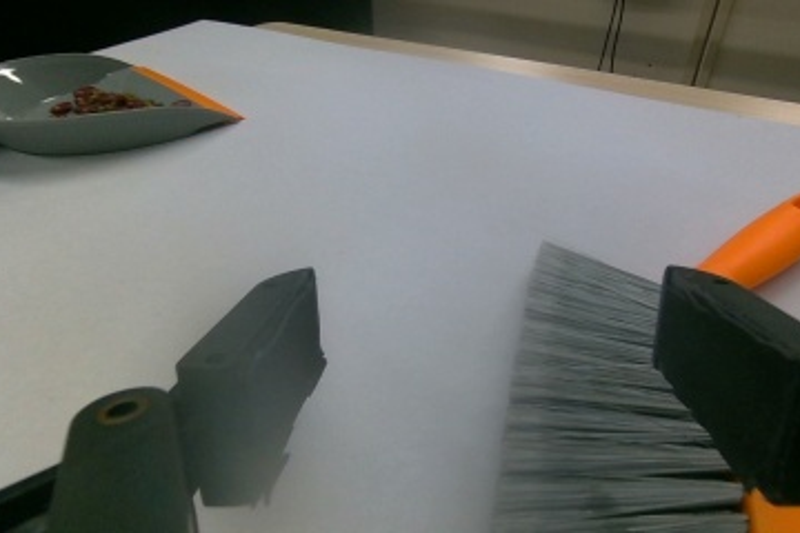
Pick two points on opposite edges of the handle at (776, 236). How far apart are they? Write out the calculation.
Real size ≈ 2.3 cm
Opposite edges: (762, 215), (793, 261)
Size in the image = √((793 − 762)² + (261 − 215)²) = 55 px
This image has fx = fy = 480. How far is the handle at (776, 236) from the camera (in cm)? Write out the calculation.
Depth = focal length × real size / size in the image = 480 × 2.3 / 55 = 20.1 cm
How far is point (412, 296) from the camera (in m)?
0.202
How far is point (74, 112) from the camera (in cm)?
36.2
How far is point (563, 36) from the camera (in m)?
1.358
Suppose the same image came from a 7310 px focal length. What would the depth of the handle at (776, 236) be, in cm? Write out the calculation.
Depth = focal length × real size / size in the image = 7310 × 2.3 / 55 = 305.7 cm
